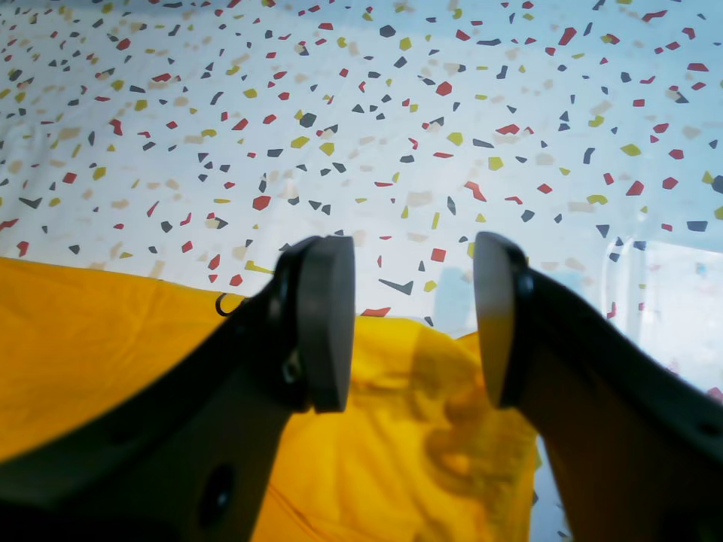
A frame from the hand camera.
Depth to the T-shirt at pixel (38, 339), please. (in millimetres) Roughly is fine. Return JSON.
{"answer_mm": 310}
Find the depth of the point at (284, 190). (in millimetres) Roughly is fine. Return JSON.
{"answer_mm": 322}
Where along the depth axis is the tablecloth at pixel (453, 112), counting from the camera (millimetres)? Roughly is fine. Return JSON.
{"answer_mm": 317}
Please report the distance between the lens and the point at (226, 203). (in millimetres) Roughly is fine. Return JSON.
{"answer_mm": 329}
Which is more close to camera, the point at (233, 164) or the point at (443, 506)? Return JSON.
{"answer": "point at (443, 506)"}
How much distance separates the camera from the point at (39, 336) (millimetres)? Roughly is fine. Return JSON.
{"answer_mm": 311}
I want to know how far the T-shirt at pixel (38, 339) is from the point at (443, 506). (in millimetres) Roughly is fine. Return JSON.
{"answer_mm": 291}
